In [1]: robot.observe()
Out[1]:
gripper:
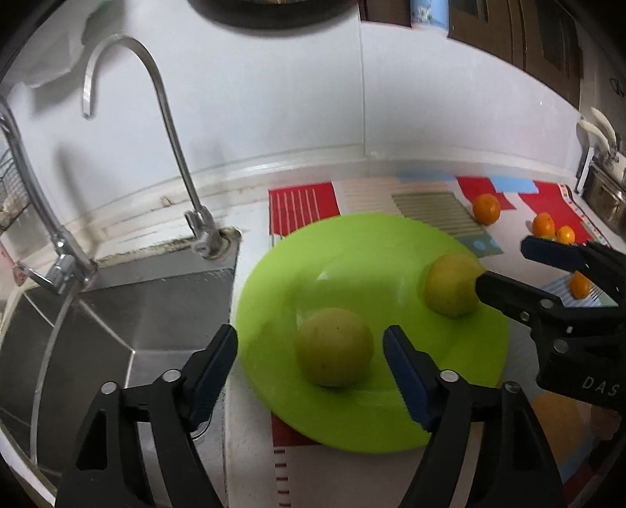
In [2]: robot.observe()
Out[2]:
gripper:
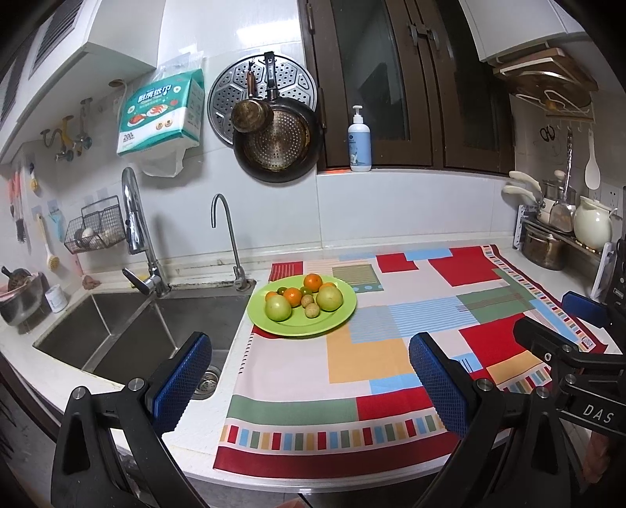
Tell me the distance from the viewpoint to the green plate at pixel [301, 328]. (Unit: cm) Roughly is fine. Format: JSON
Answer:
{"answer_cm": 41}
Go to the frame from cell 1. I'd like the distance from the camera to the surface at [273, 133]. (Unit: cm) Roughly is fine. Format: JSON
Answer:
{"answer_cm": 28}
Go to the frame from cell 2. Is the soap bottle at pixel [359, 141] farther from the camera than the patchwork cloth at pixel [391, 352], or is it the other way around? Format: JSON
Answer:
{"answer": "soap bottle"}
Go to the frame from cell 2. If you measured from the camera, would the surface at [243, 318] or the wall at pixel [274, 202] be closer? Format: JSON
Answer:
{"answer": "surface at [243, 318]"}
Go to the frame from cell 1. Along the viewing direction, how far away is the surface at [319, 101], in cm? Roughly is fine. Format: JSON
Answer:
{"answer_cm": 26}
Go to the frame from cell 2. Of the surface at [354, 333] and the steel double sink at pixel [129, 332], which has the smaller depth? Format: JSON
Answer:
{"answer": "surface at [354, 333]"}
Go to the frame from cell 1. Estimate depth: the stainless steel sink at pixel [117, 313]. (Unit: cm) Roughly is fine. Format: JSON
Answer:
{"answer_cm": 30}
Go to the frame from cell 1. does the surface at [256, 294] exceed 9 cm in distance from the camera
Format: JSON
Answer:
{"answer": true}
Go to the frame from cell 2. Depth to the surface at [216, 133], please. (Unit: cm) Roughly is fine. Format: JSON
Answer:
{"answer_cm": 54}
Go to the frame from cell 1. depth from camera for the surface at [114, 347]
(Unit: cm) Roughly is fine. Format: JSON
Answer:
{"answer_cm": 33}
